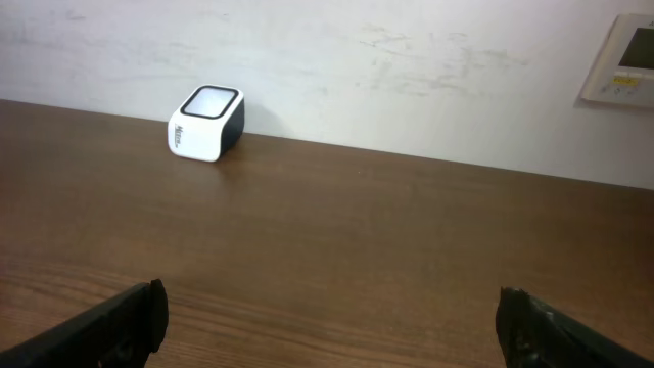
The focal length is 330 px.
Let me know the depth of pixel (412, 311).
About 30.6 cm.
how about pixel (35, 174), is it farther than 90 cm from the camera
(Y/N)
N.
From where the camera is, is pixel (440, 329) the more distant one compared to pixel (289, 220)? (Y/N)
N.
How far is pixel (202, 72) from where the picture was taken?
About 59.8 cm.
